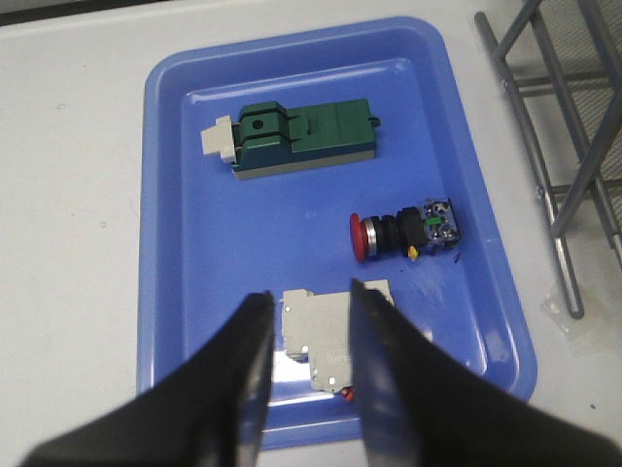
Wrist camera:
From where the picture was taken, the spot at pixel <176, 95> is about 44 centimeters away.
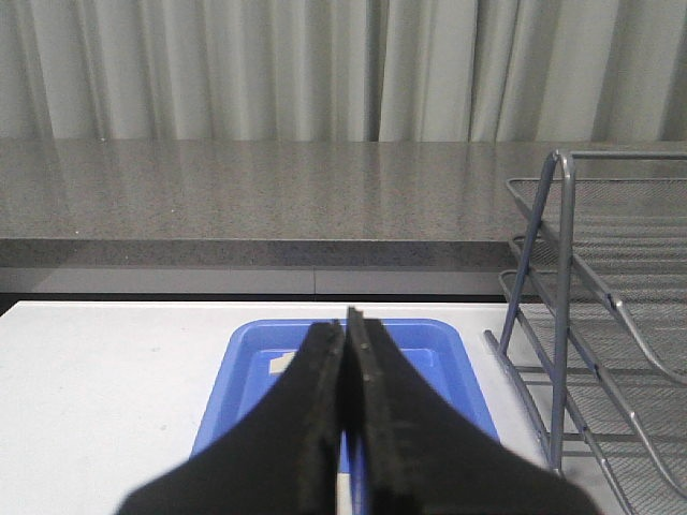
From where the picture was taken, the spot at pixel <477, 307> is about 73 centimeters away.
